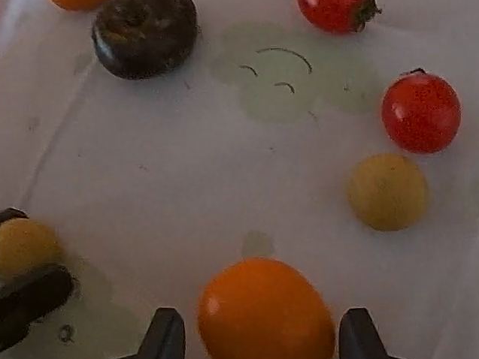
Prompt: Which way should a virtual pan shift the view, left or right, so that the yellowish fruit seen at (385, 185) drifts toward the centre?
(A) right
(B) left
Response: A

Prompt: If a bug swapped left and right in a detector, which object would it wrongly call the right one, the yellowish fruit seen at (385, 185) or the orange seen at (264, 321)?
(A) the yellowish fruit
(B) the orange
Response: B

